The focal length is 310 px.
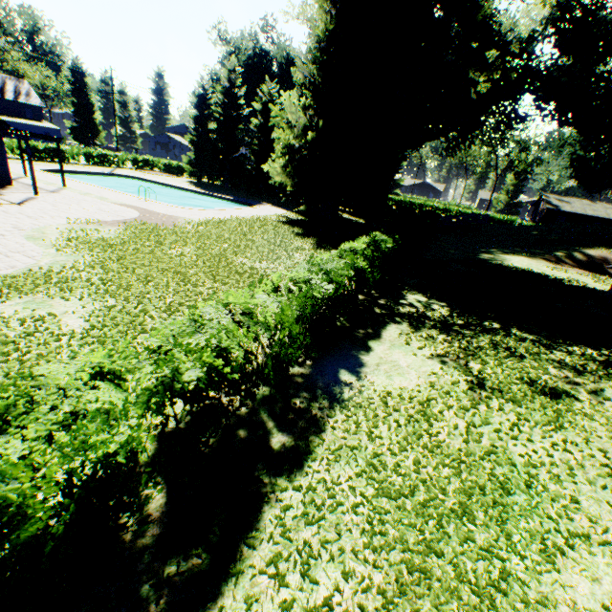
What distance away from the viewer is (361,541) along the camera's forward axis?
3350mm

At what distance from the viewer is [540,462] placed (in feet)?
14.8

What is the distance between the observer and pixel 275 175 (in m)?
25.0

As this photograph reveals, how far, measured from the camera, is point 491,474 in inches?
167

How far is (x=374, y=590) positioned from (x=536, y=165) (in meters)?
79.1

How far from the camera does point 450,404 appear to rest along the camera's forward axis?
18.7 feet

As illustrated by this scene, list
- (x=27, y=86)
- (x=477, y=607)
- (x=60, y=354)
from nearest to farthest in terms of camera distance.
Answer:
(x=477, y=607)
(x=60, y=354)
(x=27, y=86)

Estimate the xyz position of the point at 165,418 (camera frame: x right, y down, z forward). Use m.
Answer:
(-1.50, 1.21, 3.29)

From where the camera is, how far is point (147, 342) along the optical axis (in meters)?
6.56

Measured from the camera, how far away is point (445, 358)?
7410 millimetres

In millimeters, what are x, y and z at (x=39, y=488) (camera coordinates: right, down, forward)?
(-2730, 1867, 3137)

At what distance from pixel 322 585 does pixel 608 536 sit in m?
3.40

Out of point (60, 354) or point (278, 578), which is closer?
point (278, 578)

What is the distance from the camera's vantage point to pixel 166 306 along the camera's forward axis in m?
8.12

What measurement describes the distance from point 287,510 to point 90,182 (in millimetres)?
40932

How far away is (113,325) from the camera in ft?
22.8

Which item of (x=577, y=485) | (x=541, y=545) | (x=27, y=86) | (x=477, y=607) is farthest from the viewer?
(x=27, y=86)

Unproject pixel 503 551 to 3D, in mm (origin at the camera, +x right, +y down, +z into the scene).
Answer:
(2167, 2691, 3357)

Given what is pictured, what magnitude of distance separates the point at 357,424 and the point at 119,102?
97904mm

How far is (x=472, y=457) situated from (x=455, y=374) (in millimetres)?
2446

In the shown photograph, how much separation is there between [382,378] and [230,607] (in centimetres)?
448

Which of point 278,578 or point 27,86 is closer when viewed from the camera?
point 278,578

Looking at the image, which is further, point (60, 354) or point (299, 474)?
point (60, 354)
